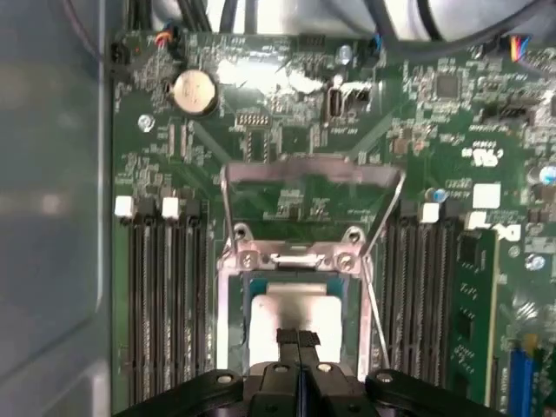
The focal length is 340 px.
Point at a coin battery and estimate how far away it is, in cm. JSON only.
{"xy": [195, 91], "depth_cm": 16.1}
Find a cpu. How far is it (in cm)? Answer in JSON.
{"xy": [290, 310], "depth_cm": 16.4}
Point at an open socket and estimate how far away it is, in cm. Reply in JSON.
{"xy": [224, 311], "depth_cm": 17.0}
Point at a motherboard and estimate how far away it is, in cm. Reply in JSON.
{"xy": [261, 73], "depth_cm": 16.7}
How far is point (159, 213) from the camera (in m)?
0.159
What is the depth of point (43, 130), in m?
0.119
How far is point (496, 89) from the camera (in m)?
0.169
